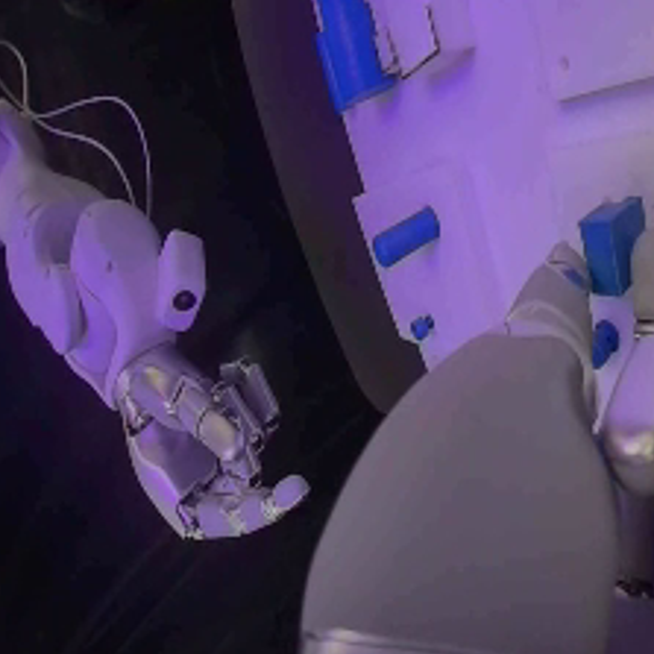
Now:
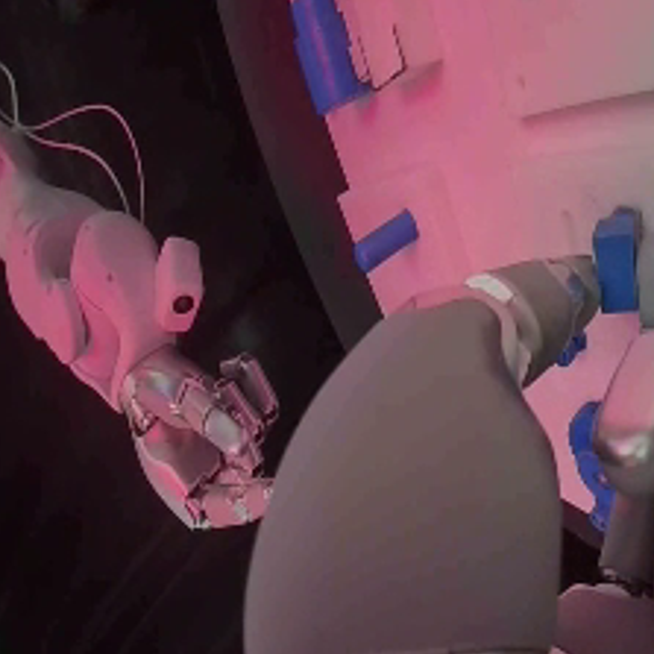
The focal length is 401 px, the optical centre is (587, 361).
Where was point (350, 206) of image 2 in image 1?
[365, 207]
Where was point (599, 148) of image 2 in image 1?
[646, 130]
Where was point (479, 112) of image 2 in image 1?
[514, 99]
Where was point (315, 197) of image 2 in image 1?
[326, 202]
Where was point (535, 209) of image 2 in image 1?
[572, 198]
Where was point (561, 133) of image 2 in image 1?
[604, 117]
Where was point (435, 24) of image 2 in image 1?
[469, 9]
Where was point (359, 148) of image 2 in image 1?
[377, 145]
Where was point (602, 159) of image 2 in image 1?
[651, 141]
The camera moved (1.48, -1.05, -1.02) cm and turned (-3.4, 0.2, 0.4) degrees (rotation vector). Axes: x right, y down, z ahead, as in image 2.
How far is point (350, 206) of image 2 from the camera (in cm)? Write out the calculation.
Match in image 1: (365, 207)
Lens distortion: too large to triangulate
Depth ~ 26.4 cm
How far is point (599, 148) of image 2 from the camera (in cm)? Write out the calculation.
Match in image 1: (646, 130)
Lens distortion: too large to triangulate
Depth ~ 13.3 cm
